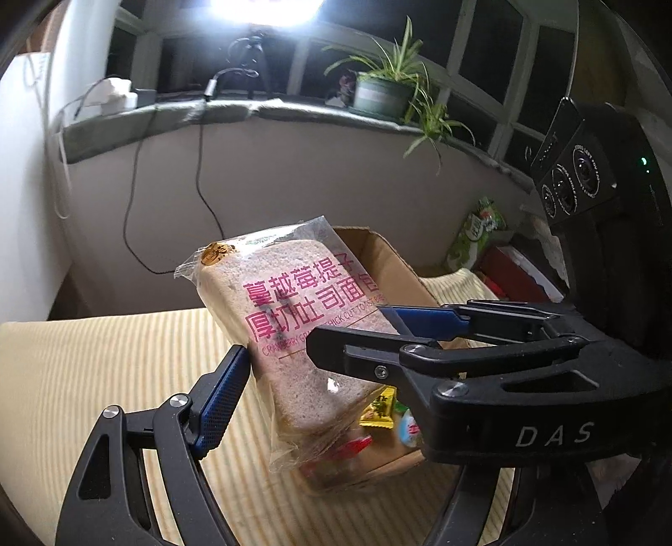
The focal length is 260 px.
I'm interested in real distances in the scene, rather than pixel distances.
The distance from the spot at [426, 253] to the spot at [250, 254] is 817 millimetres.
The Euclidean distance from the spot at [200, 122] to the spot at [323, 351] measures 467 millimetres.
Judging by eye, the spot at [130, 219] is 403 millimetres from the camera.
